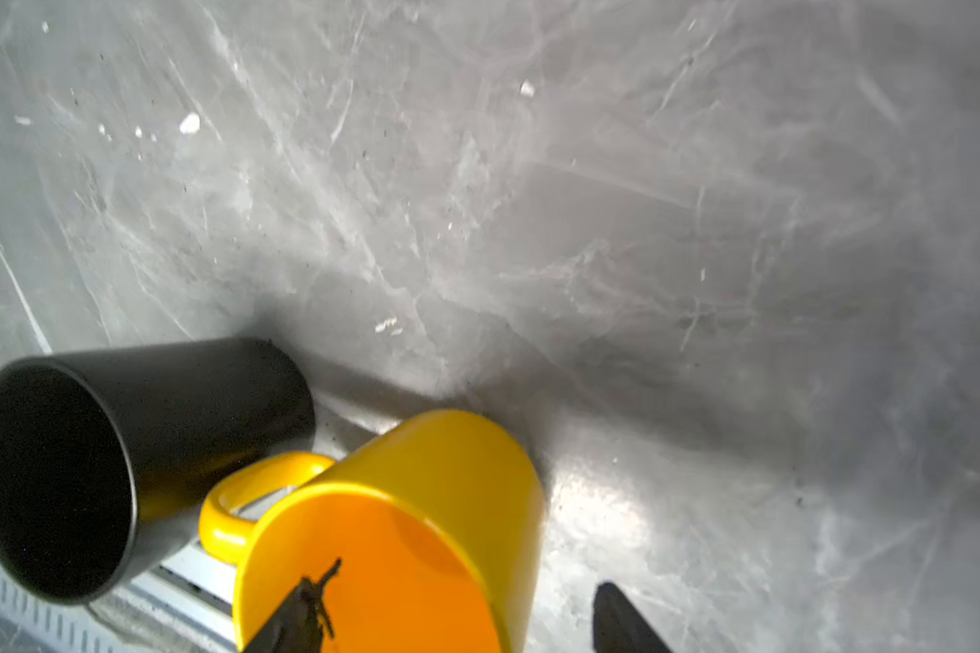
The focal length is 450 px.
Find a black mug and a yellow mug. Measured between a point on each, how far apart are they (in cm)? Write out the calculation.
Black mug: at (132, 469), depth ≈ 13.8 cm
Yellow mug: at (428, 508), depth ≈ 11.3 cm
Difference in the image plane ≈ 9.2 cm
Depth difference = 13.8 - 11.3 = 2.5 cm
Distance = sqrt(difference in the image plane^2 + depth difference^2) = sqrt(9.2^2 + 2.5^2) = 9.5 cm
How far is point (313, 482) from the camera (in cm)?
12.0
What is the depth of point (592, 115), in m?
0.182
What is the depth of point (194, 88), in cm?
23.6
